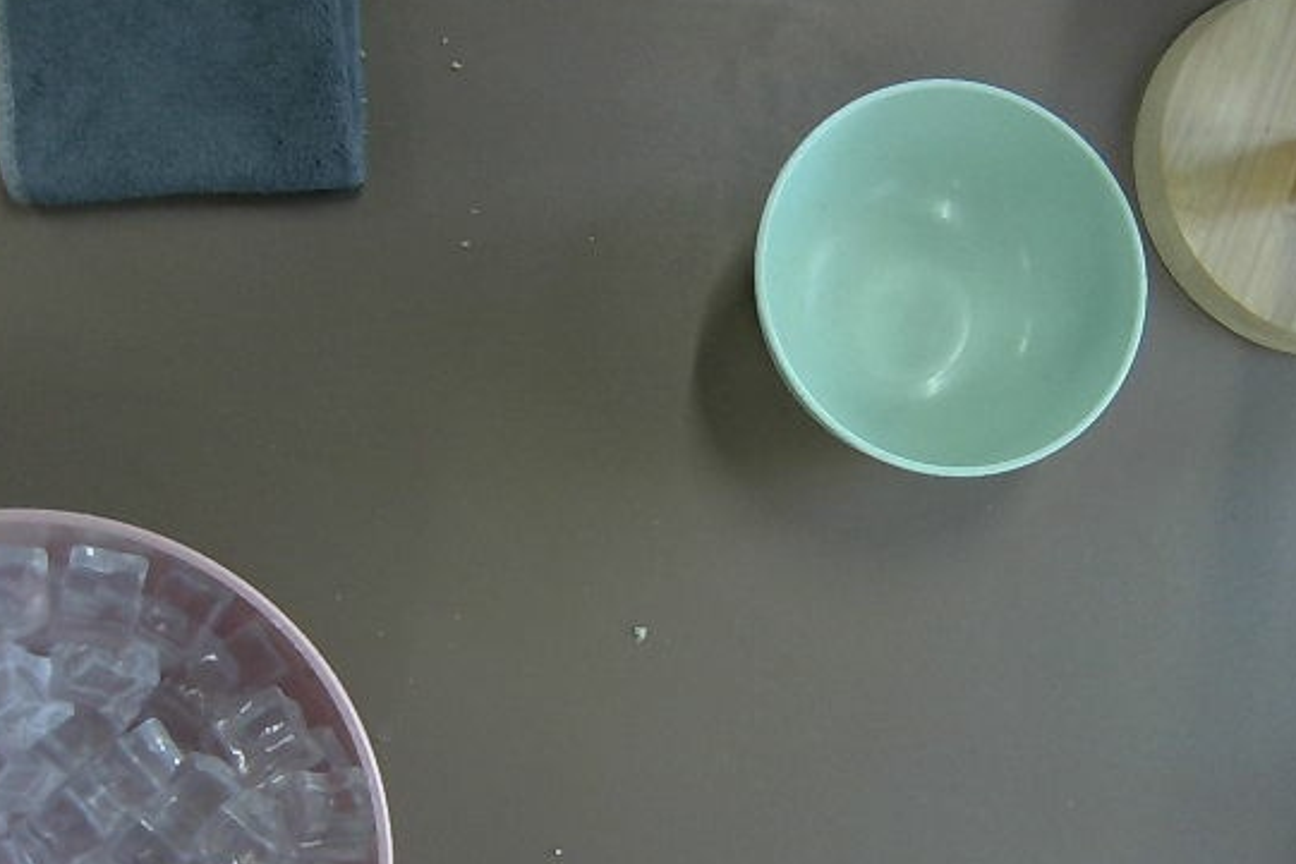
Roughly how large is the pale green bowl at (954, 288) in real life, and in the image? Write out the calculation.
True size ~ 13.4 cm
Edge pixels: (772, 189), (1130, 368)
Size in the image = sqrt((1130 - 772)**2 + (368 - 189)**2) = 400 px
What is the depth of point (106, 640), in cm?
32.8
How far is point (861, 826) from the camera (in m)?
0.408
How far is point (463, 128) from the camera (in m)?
0.412
